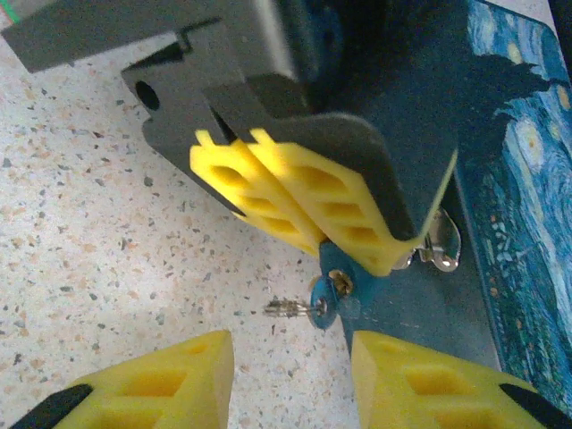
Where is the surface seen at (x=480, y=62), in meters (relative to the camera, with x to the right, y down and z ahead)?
(0.074, -0.059, 0.132)

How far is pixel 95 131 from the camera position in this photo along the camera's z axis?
12.2cm

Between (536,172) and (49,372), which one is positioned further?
(536,172)

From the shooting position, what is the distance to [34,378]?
0.102m

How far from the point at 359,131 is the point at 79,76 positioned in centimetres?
11.9

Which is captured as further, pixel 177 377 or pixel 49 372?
pixel 49 372

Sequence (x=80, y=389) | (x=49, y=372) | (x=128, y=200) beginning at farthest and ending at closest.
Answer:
(x=128, y=200)
(x=49, y=372)
(x=80, y=389)

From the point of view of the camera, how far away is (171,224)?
132 mm

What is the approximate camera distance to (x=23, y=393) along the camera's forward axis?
10.1 cm

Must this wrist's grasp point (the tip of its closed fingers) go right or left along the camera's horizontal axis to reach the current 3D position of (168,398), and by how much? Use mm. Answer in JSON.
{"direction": "left", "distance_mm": 22}

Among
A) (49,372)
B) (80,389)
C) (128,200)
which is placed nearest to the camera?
(80,389)

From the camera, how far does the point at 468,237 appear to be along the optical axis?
111 mm

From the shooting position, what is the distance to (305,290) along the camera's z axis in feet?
0.528

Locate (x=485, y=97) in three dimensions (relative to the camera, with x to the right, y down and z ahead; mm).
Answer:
(74, -45, 129)

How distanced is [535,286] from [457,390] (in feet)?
0.274

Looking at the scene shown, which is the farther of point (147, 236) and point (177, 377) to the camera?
point (147, 236)

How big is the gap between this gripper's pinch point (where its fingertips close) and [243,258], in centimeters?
5.9

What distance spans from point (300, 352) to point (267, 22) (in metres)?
0.141

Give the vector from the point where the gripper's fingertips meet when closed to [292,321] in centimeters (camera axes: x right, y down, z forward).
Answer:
(0.1, 1.1, 6.2)

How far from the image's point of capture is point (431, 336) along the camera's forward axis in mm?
130

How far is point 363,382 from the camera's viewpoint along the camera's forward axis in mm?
83

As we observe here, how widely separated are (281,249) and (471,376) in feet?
0.328

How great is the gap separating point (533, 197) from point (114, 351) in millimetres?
165

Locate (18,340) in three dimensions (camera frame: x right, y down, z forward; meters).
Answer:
(-0.079, 0.036, 0.102)

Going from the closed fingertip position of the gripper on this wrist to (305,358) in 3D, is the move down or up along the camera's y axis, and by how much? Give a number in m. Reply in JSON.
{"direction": "down", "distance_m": 0.028}

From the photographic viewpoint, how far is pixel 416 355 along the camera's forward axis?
0.245ft

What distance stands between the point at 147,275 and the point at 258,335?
5.1 centimetres
